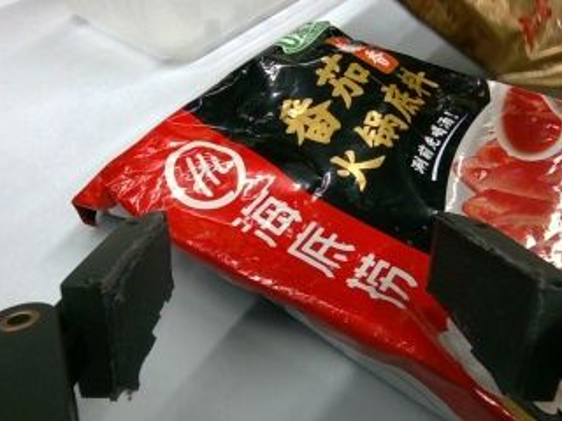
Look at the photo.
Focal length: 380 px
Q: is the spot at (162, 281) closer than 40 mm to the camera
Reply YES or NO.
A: NO.
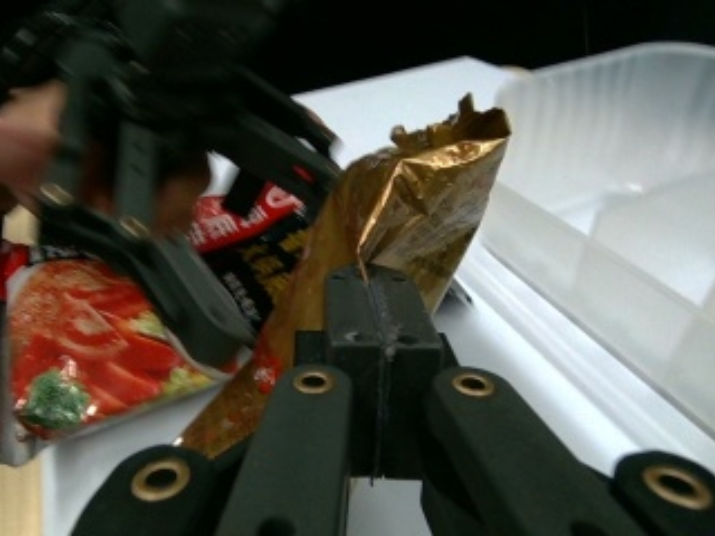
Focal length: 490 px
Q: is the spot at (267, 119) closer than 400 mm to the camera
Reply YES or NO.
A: YES.
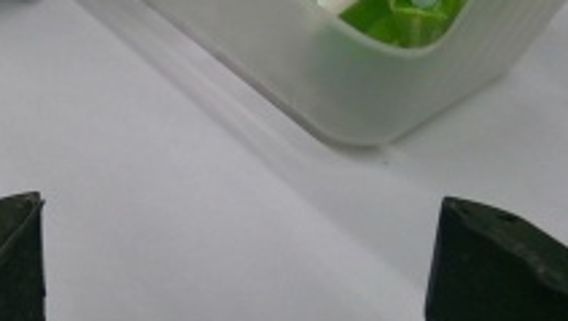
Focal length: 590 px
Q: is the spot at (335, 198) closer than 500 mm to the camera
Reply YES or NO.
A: YES.
